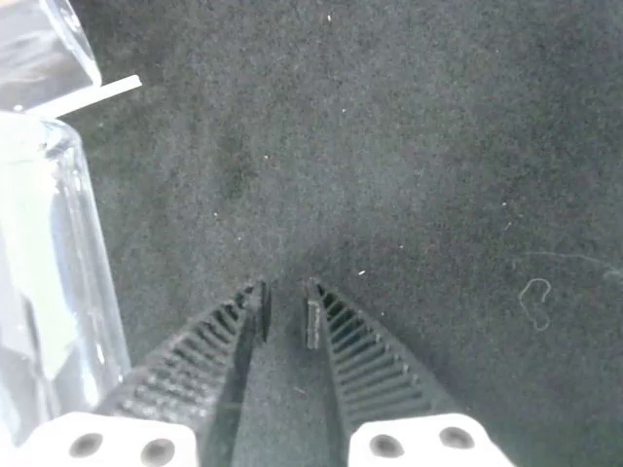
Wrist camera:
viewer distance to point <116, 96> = 15.9 centimetres
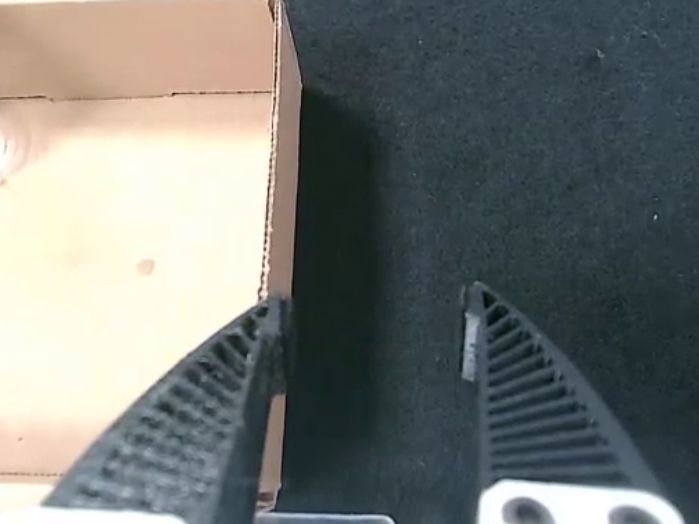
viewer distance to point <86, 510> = 8.2 centimetres
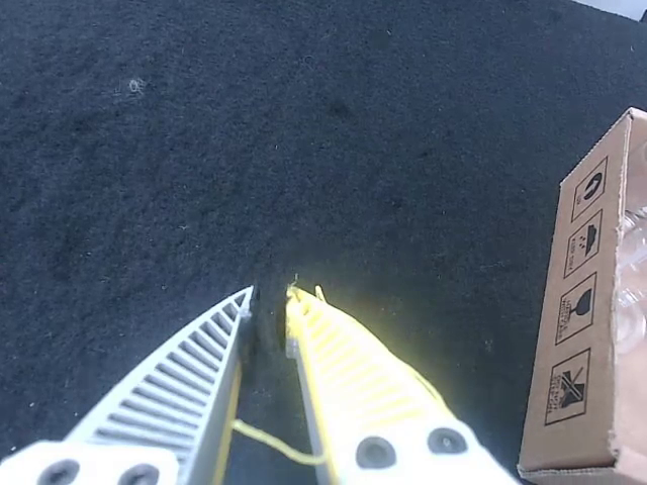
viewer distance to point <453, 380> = 18.3 centimetres
